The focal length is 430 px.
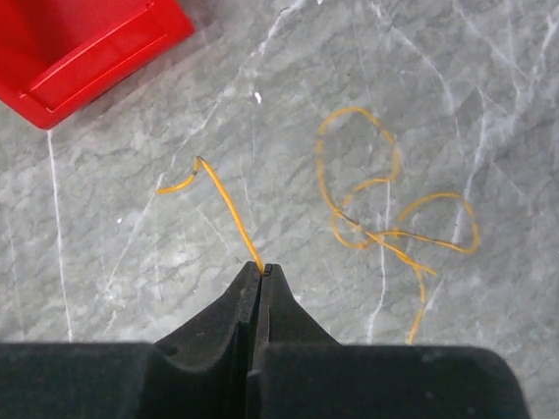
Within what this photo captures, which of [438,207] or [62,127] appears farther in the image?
[62,127]

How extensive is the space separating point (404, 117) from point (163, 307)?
207 mm

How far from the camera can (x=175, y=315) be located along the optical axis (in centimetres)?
29.8

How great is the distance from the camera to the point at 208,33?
28.3cm

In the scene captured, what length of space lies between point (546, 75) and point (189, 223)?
0.242 metres

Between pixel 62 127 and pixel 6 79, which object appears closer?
pixel 6 79

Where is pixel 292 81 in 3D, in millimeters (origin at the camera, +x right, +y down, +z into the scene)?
(8, -82, 277)

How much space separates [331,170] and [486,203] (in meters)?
0.098

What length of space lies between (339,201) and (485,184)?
0.295 feet

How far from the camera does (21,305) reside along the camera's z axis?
0.318 m

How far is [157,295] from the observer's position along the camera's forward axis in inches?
11.80

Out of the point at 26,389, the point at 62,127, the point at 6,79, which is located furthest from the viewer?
the point at 62,127

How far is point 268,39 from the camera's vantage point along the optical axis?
0.910 ft

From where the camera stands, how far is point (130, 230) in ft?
0.984

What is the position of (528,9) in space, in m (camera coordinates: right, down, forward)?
(0.147, -0.119, 0.253)

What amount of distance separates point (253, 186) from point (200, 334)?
206mm

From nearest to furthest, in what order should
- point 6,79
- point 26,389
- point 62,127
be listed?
point 26,389 < point 6,79 < point 62,127

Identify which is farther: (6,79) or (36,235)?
(36,235)

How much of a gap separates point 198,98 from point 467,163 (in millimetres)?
177

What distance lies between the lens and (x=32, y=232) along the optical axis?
31.2cm

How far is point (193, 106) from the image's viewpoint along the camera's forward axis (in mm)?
288

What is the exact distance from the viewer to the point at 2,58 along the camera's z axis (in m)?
0.258

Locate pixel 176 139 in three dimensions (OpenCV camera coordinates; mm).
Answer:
(-70, -47, 291)
